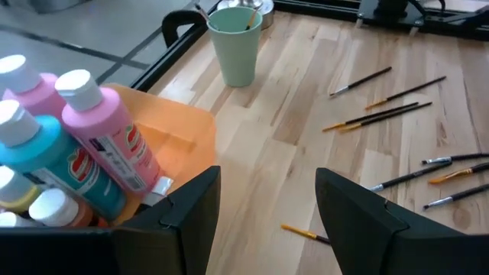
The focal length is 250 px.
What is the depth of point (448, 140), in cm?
33.8
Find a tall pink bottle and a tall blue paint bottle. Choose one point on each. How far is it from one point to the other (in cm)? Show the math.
Tall pink bottle: at (97, 121), depth ≈ 20.3 cm
Tall blue paint bottle: at (41, 152), depth ≈ 18.9 cm
Gap across the image ≈ 4.3 cm
Depth gap = 20.3 - 18.9 = 1.4 cm
Total distance = √(gap across the image² + depth gap²) = √(4.3² + 1.4²) = 4.5 cm
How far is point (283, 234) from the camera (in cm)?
27.2
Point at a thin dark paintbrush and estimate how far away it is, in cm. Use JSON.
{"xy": [379, 118], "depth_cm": 36.6}
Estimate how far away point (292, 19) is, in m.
0.570
